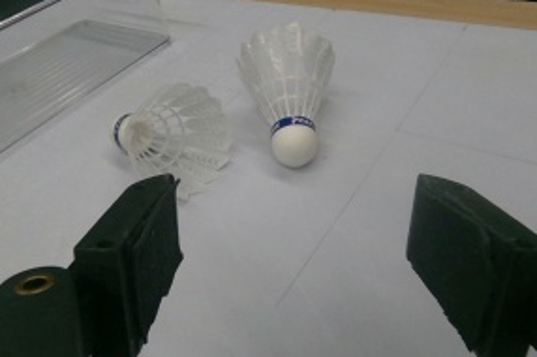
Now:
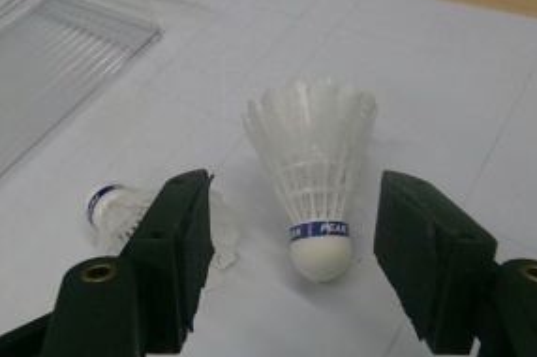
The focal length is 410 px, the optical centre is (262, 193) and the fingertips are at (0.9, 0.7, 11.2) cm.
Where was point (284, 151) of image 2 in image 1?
[267, 71]
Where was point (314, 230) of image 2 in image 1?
[288, 122]
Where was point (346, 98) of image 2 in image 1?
[310, 38]
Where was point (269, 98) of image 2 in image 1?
[256, 37]
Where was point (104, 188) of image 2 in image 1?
[128, 115]
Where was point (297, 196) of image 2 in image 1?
[276, 102]
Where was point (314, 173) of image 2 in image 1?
[288, 84]
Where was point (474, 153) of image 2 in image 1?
[409, 95]
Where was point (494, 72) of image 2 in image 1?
[424, 51]
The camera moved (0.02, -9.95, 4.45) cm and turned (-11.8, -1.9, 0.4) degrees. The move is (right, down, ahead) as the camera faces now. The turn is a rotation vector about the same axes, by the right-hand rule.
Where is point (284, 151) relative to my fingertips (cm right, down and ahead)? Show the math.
In image 1: (267, 71)
Lens distortion: small
Corrected for the turn = (267, 71) rotated by (11.8, 1.9, -0.4) degrees = (280, -29)
Parallax in y = -29 - 151 = -180 px
Pixels from centre = -29 - 193 = -222 px
Depth = (focal length × move down - pixels from centre × move ahead) / parallax = (410 × (-9.95) - (-222) × 4.45) / (-180) = (-4079.5 - (-987.9)) / (-180) = -3091.6 / (-180) = 17.2 cm
Right of the camera = (x - centre x) × depth / focal length = (284 - 262) × 17.2 / 410 = 0.9 cm
Down from the camera = (y - centre y) × depth / focal length = (151 - 193) × 17.2 / 410 = -1.8 cm
Offset = (right, down, depth) - fingertips = (0.9, -1.8, 17.2) - (0.9, 0.7, 11.2) = (0.0, -2.5, 6.0) cm
Between the fingers? no
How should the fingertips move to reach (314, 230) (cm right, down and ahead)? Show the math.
In image 1: (288, 122)
Lens distortion: small
Corrected for the turn = (288, 122) rotated by (11.8, 1.9, -0.4) degrees = (303, 30)
Parallax in y = 30 - 230 = -200 px
Pixels from centre = 30 - 193 = -163 px
Depth = (focal length × move down - pixels from centre × move ahead) / parallax = (410 × (-9.95) - (-163) × 4.45) / (-200) = (-4079.5 - (-725.35)) / (-200) = -3354.15 / (-200) = 16.8 cm
Right of the camera = (x - centre x) × depth / focal length = (314 - 262) × 16.8 / 410 = 2.1 cm
Down from the camera = (y - centre y) × depth / focal length = (230 - 193) × 16.8 / 410 = 1.5 cm
Offset = (right, down, depth) - fingertips = (2.1, 1.5, 16.8) - (0.9, 0.7, 11.2) = (1.2, 0.8, 5.6) cm
Between the fingers? no
